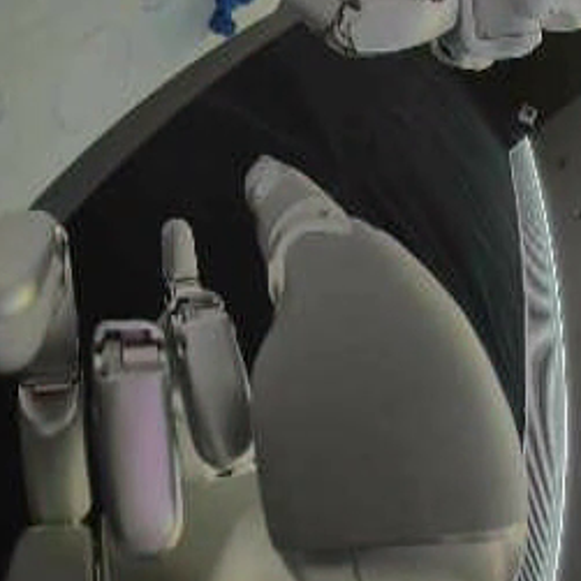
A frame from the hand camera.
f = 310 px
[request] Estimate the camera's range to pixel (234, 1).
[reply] 22.4 cm
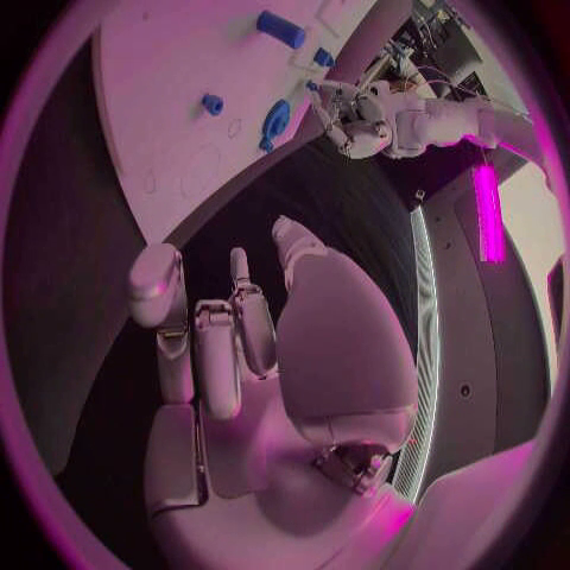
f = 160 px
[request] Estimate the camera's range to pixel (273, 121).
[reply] 21.1 cm
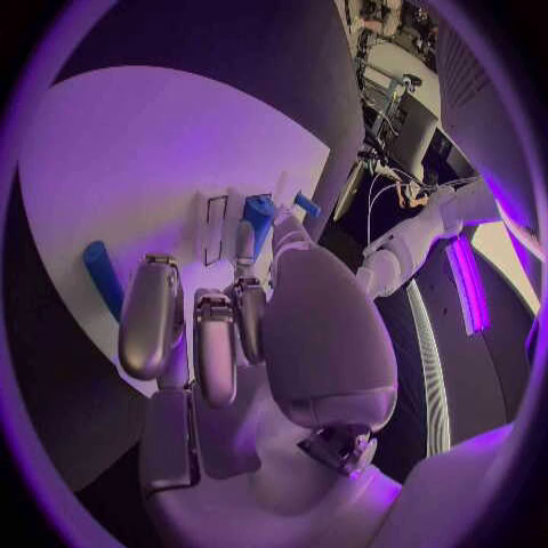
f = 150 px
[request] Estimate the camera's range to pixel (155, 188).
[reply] 7.5 cm
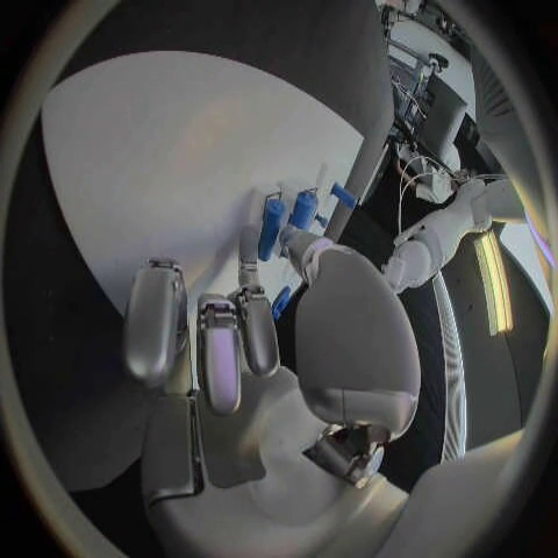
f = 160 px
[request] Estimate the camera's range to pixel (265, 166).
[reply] 11.0 cm
